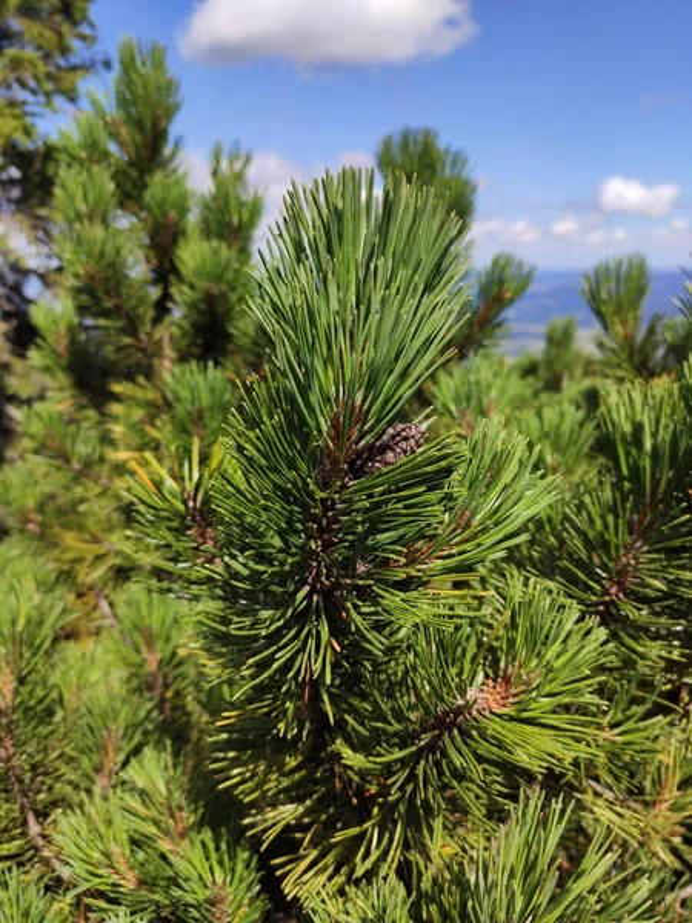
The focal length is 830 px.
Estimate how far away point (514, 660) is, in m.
0.321
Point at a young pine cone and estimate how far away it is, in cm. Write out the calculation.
Position in the image: (386, 449)
Edge pixels: (346, 476), (422, 426)
Size in the image = √((422 - 346)² + (476 - 426)²) = 91 px
Actual size ≈ 3.3 cm
Depth = focal length × actual size / size in the image = 830 × 3.3 / 91 = 30.1 cm
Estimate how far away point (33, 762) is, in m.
0.390
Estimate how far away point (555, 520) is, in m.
0.369
